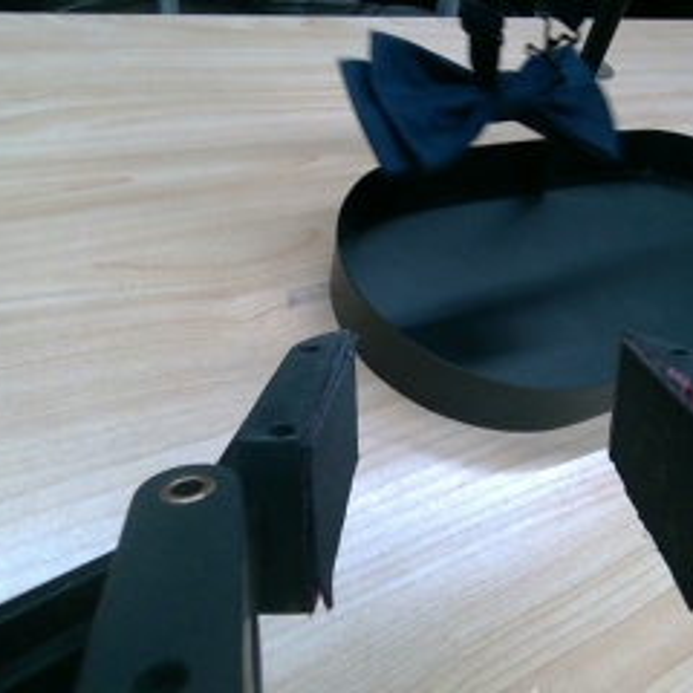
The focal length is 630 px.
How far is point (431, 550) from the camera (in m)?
0.21
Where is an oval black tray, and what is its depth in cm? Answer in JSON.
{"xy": [518, 255], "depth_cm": 32.7}
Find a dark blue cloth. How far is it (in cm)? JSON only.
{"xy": [425, 108], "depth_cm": 24.2}
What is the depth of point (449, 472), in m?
0.24
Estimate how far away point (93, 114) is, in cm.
33.1
